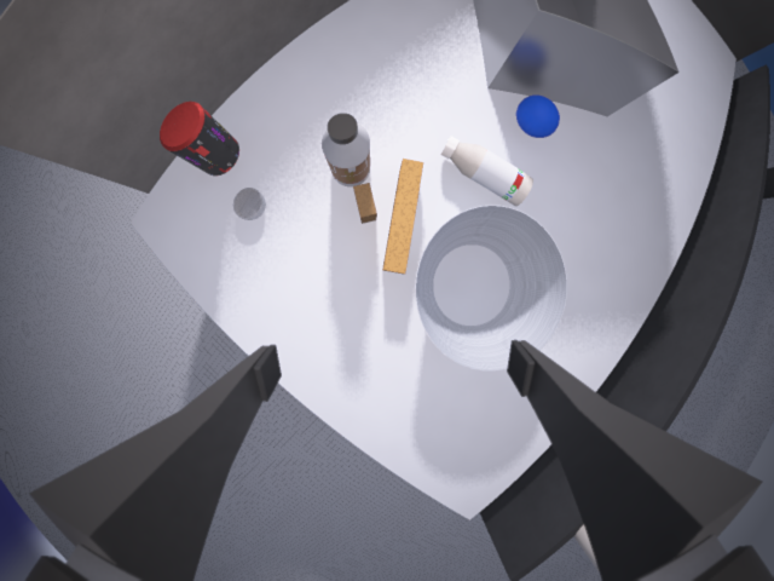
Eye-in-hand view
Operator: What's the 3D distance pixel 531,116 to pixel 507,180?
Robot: 10.8 cm
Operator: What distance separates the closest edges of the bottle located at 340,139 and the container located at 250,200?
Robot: 9.9 cm
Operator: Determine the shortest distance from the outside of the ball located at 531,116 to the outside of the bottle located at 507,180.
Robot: 6.4 cm
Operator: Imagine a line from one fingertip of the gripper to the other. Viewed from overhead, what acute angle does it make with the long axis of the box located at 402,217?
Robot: 79 degrees
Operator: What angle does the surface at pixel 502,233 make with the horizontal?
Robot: 68 degrees
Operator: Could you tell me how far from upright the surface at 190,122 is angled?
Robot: 90 degrees
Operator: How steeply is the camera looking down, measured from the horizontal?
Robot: 86 degrees
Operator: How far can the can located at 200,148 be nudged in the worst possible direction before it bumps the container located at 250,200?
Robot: 4.5 cm
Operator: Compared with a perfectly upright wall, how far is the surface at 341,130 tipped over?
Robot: 90 degrees
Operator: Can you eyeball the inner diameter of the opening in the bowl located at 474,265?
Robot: 18.3 cm
